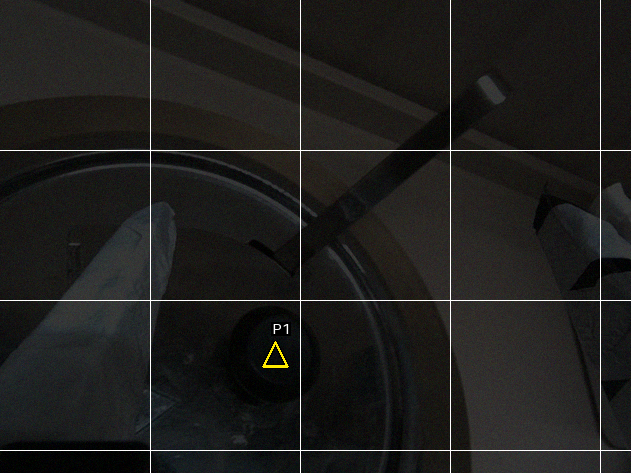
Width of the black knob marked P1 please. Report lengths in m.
around 0.043m
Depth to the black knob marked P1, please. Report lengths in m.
around 0.207m
